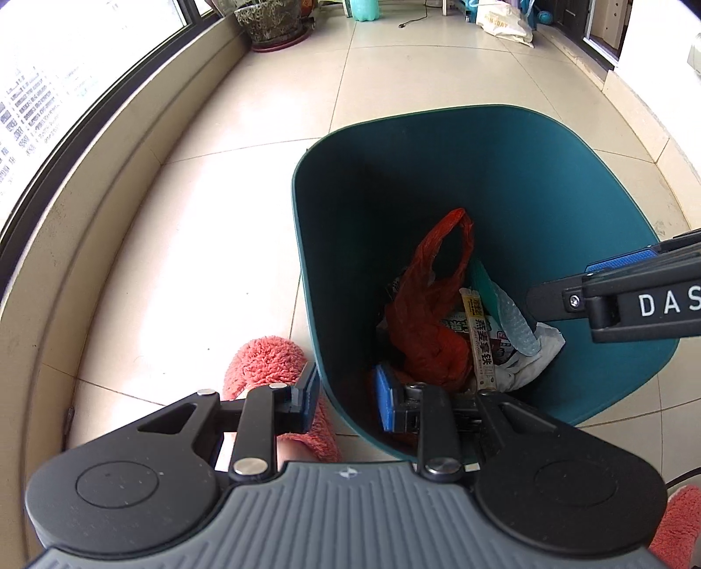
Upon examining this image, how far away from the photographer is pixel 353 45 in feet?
2.981

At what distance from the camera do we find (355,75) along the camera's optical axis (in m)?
0.788

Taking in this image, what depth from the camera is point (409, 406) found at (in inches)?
4.03

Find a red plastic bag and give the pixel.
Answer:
(432, 315)

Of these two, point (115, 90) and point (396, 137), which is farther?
point (115, 90)

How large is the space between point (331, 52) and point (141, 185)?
747 millimetres

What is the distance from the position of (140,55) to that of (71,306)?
0.739 metres

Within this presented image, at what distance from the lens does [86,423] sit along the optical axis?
1.473 feet

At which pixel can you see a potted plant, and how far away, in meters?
(272, 22), 0.887 meters

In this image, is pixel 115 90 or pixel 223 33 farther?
pixel 223 33

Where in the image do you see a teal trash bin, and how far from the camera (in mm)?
(503,145), 246 mm

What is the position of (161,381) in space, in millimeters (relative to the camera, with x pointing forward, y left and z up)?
(471, 307, -142)

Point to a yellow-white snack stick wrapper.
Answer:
(482, 345)

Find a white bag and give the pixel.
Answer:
(503, 22)

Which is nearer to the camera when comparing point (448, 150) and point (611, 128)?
point (448, 150)

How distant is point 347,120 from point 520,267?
0.542 metres

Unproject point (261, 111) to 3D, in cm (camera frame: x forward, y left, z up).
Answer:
(76.1, 23.1, 48.5)

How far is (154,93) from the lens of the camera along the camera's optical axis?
646mm

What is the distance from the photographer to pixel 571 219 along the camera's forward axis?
237 mm

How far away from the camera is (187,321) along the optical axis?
51.1cm

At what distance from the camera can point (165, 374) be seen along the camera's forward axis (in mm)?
475

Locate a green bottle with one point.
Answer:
[366,8]

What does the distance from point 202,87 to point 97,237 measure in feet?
2.014
